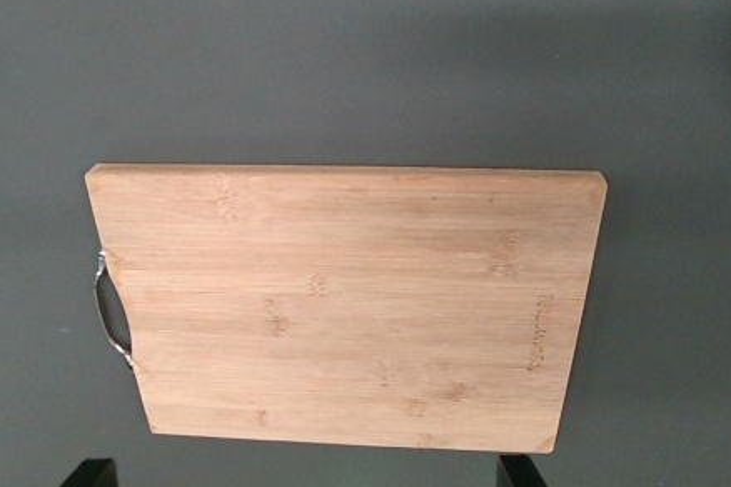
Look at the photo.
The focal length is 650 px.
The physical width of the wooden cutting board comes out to 325 millimetres.
